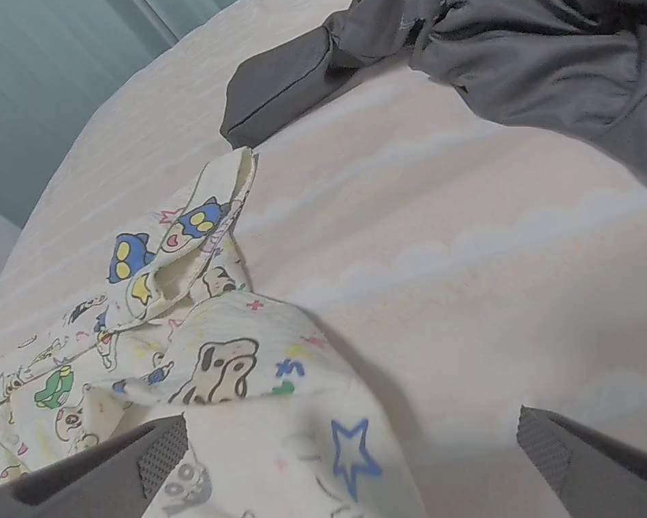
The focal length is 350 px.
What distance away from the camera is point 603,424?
3.59 inches

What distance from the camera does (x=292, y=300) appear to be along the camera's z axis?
0.604 ft

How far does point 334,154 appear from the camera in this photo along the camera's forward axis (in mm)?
231

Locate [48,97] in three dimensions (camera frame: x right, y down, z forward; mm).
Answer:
(-1271, -720, 1278)

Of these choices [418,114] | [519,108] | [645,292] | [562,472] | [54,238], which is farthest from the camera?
[54,238]

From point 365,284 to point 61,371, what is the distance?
290mm

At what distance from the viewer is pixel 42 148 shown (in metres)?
1.488

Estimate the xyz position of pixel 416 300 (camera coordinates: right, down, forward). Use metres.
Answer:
(0.040, 0.018, 0.149)

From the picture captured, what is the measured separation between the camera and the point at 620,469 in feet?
0.149

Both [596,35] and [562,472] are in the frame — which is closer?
[562,472]

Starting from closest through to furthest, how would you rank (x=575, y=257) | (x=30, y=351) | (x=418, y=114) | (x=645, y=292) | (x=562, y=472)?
(x=562, y=472)
(x=645, y=292)
(x=575, y=257)
(x=418, y=114)
(x=30, y=351)

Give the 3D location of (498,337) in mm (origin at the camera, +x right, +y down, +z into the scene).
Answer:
(67, 31, 124)

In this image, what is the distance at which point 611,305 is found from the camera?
0.106m

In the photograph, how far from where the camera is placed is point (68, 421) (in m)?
0.228

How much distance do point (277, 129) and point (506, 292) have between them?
0.225 metres

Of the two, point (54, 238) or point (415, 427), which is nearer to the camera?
point (415, 427)

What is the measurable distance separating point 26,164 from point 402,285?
2229 millimetres

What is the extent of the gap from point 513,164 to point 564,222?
0.135ft

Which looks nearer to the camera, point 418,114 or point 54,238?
point 418,114

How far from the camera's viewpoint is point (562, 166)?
14.0cm

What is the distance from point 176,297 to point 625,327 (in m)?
0.232

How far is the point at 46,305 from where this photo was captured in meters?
0.385

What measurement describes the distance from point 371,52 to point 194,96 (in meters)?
0.363
